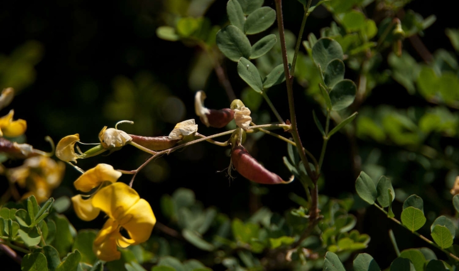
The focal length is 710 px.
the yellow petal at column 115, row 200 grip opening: 2 cm
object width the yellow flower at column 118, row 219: 3 cm
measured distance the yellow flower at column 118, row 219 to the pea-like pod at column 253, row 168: 6 cm
